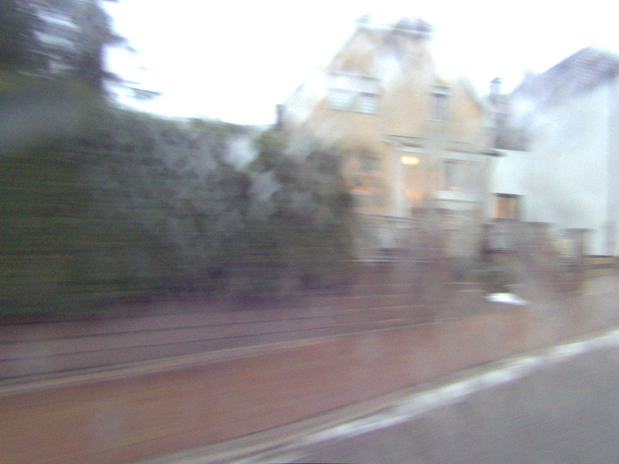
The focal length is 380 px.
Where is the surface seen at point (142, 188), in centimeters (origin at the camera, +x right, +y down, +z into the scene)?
(-154, -38, 352)

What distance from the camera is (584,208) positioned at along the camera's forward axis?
1153cm

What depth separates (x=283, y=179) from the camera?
14.6 feet

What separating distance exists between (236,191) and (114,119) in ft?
4.21

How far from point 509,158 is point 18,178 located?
48.4 ft

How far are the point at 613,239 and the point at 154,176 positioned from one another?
1217cm

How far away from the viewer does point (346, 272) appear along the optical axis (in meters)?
4.98

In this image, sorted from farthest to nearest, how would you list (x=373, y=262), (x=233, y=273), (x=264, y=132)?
(x=373, y=262)
(x=264, y=132)
(x=233, y=273)

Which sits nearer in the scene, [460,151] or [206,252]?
[206,252]

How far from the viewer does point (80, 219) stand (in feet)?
10.7

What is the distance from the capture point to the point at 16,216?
3.03 m

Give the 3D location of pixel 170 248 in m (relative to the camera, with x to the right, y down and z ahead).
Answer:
(-1.33, 0.15, 3.67)

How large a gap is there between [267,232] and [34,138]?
2.25 m

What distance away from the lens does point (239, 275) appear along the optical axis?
4.08 m

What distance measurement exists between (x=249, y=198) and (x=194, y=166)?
2.15 feet

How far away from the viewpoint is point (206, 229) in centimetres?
384

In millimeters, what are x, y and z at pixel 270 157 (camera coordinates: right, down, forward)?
(-439, -809, 4345)

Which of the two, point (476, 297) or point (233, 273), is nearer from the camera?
point (233, 273)

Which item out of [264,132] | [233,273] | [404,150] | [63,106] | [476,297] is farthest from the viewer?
[404,150]

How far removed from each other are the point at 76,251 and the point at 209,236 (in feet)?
3.81

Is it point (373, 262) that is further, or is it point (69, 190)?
point (373, 262)

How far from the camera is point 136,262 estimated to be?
351cm

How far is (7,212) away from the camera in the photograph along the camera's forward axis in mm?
2995
